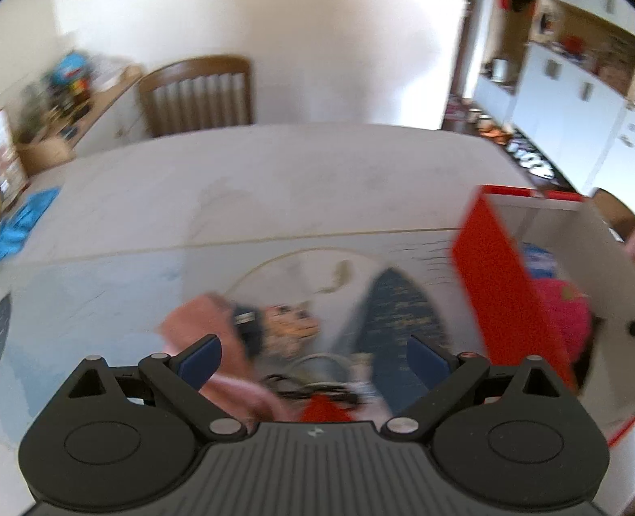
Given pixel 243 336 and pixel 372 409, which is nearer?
pixel 372 409

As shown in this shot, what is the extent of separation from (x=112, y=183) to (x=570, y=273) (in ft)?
2.528

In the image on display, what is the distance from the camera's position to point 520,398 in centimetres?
6.1

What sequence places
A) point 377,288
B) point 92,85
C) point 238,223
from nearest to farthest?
point 377,288
point 238,223
point 92,85

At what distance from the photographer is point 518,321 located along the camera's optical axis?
21.8 cm

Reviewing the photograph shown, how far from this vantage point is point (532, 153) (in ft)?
6.129

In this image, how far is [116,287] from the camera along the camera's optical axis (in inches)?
12.50

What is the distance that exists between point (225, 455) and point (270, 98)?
1.299 meters

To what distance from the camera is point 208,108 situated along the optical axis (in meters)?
1.052

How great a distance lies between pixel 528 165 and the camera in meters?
1.867

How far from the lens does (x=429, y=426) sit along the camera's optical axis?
6.0 cm

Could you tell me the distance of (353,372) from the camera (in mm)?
269

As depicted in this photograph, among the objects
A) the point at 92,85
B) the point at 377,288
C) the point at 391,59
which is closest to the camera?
the point at 377,288

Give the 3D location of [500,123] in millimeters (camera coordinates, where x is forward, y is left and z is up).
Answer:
(2192, -1666, 1237)

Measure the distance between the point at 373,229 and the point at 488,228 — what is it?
15.3 centimetres

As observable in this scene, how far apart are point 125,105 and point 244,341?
100.4cm

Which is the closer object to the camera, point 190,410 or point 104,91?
point 190,410

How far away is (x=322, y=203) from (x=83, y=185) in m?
0.473

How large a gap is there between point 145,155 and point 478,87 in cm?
306.6

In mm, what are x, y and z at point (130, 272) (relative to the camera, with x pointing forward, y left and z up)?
(331, 236, -18)

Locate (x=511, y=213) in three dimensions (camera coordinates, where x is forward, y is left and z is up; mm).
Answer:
(299, -227, 54)

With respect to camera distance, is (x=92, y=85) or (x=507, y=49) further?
(x=507, y=49)

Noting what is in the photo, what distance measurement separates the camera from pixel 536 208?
0.963 ft
